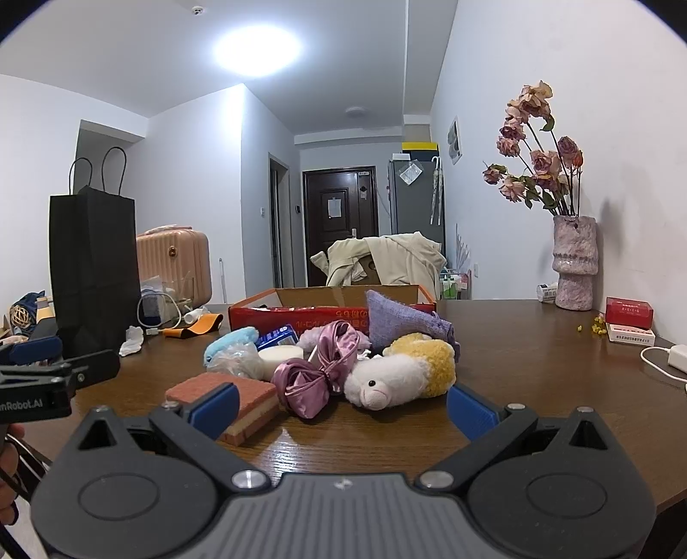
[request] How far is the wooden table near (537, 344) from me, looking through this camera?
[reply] ~1.5 ft.
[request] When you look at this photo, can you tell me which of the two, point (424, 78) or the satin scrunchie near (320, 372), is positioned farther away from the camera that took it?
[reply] Point (424, 78).
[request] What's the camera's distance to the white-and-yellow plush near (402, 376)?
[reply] ~1.0 ft.
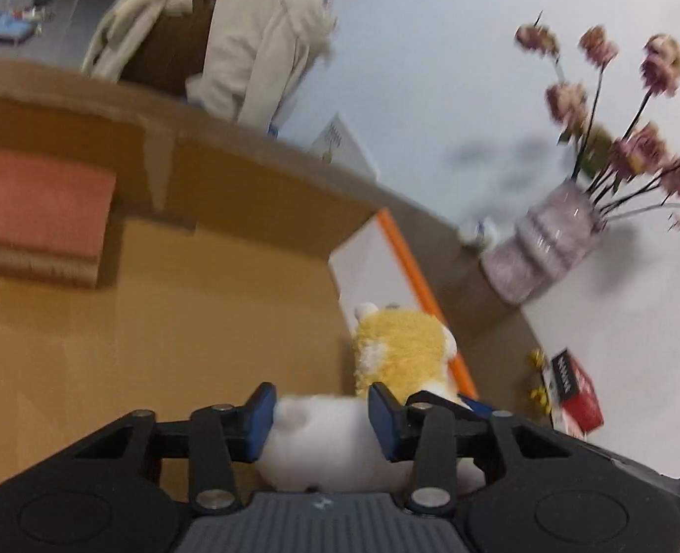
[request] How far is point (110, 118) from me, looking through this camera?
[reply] ~0.6 ft.
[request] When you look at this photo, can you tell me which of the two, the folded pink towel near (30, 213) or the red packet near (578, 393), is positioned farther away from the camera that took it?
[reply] The red packet.
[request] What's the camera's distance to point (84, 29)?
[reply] ~5.9 ft.
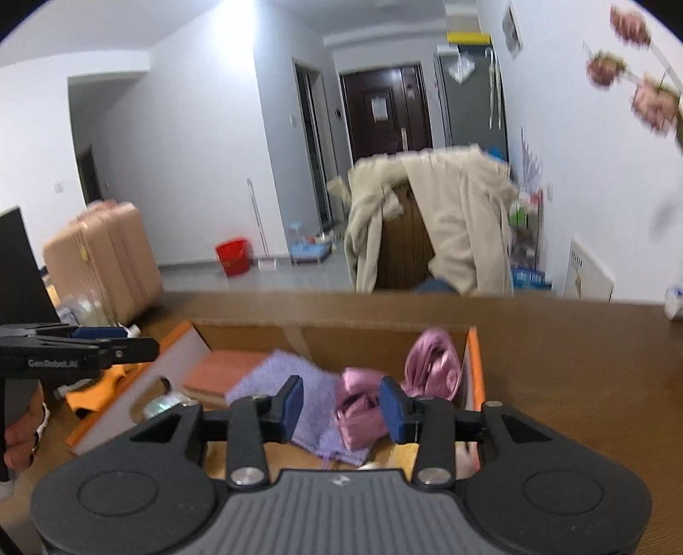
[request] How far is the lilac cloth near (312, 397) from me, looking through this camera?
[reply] ~0.9 ft.
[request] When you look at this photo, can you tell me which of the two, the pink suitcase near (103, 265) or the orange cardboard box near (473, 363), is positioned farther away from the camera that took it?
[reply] The pink suitcase.
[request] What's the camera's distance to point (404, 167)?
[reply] ~2.9 ft.
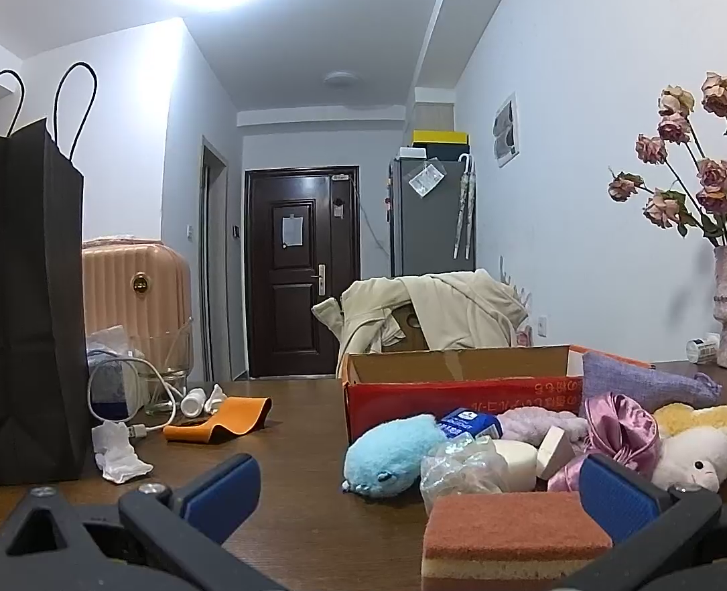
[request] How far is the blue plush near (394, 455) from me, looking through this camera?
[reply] ~1.2 ft.
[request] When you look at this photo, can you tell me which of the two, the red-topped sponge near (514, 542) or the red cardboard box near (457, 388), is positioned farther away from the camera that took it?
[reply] The red cardboard box.
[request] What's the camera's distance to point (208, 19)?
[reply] ~9.6 ft.
